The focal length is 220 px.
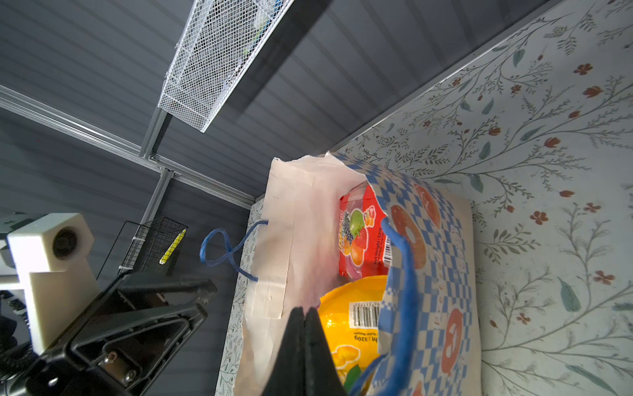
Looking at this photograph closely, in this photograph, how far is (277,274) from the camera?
327mm

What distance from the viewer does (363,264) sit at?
11.41 inches

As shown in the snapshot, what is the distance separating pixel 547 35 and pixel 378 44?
0.897 feet

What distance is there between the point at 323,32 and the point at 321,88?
0.414 ft

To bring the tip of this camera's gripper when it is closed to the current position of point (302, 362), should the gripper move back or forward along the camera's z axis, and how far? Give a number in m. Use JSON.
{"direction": "back", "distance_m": 0.028}

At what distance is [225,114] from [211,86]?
19.0 centimetres

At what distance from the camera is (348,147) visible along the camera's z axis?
656 millimetres

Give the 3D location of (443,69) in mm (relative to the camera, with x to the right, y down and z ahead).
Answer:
(323, -270, 516)

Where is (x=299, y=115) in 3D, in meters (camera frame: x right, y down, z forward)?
(-0.018, -0.214, 0.657)

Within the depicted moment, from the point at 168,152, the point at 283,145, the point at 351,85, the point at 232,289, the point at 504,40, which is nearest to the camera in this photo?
the point at 504,40

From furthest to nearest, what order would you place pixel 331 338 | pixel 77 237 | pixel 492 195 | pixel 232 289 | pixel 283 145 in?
pixel 232 289
pixel 283 145
pixel 492 195
pixel 331 338
pixel 77 237

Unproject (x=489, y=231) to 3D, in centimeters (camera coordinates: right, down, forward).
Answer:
(27.8, 5.5, 33.3)

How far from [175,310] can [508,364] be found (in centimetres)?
38.1

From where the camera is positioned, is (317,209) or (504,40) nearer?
(317,209)

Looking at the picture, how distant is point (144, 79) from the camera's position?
0.590 metres

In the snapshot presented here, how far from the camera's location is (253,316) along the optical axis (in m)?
0.310

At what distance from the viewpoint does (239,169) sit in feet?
2.968

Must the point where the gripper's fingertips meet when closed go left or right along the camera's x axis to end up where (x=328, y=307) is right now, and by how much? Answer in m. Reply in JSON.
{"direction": "right", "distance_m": 0.026}

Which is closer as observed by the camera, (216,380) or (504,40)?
(504,40)

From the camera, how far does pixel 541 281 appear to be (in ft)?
0.903

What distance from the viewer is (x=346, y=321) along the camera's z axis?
0.683 ft

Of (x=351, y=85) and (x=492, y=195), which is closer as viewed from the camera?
(x=492, y=195)

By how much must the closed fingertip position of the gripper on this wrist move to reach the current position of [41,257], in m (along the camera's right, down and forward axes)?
(-0.173, -0.010, 0.052)

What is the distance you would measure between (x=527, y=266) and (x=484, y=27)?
1.419 ft

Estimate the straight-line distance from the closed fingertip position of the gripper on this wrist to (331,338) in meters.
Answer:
0.148

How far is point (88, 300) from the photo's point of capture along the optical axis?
187 millimetres
